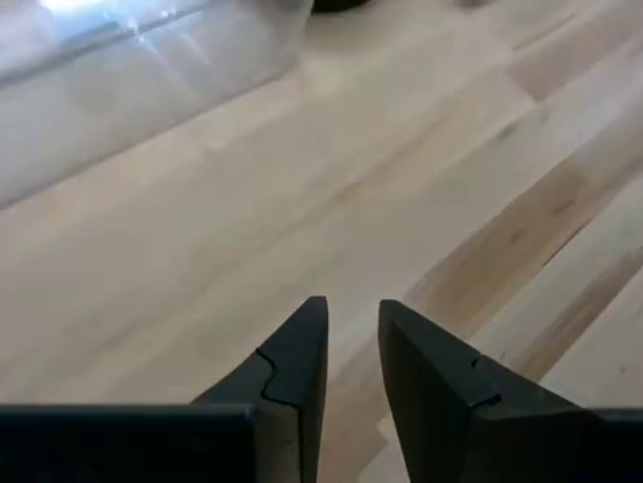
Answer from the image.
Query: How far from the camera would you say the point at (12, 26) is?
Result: 27.4 cm
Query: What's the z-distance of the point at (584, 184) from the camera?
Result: 32.0 cm
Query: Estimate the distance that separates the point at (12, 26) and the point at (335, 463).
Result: 32.7 cm
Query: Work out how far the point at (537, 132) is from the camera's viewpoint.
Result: 32.9 cm
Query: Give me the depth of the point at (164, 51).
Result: 28.9 cm
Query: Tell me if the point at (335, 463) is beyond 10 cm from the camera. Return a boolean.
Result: True
